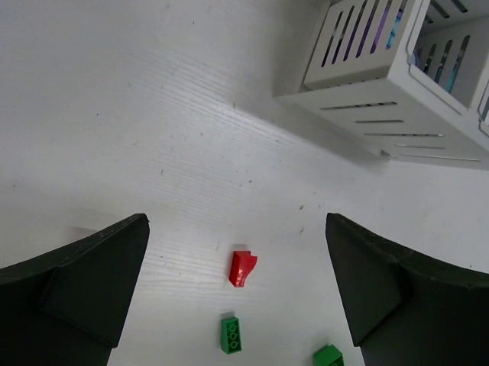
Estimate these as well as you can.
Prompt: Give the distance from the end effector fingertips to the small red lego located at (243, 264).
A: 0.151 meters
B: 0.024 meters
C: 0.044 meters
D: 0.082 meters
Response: A

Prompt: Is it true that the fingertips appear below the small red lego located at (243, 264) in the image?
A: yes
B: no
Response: B

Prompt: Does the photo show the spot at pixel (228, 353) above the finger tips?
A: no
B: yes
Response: A

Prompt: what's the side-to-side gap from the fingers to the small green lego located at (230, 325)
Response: 0.011 meters to the left

